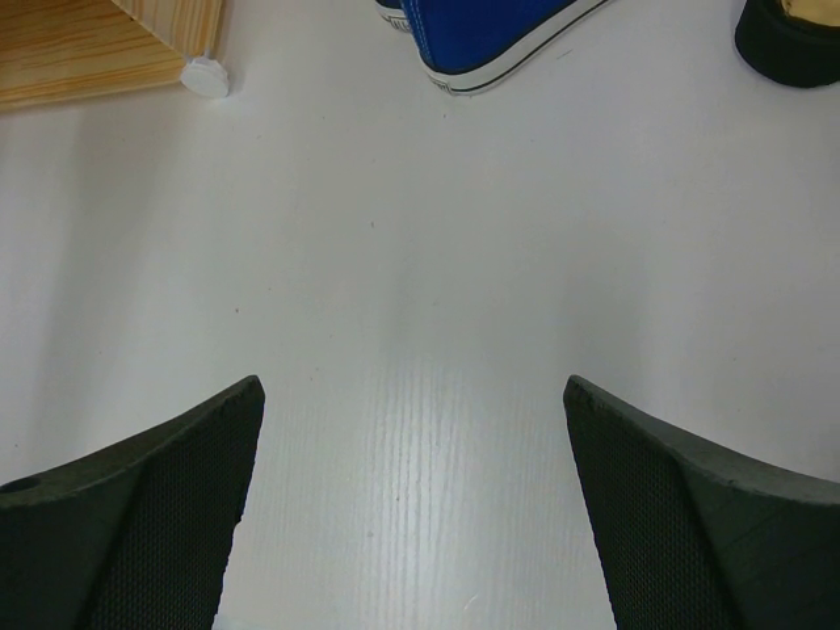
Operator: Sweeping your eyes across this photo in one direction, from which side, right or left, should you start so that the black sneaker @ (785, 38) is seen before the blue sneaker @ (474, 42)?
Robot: Right
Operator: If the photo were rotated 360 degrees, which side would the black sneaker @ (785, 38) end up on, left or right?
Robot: Right
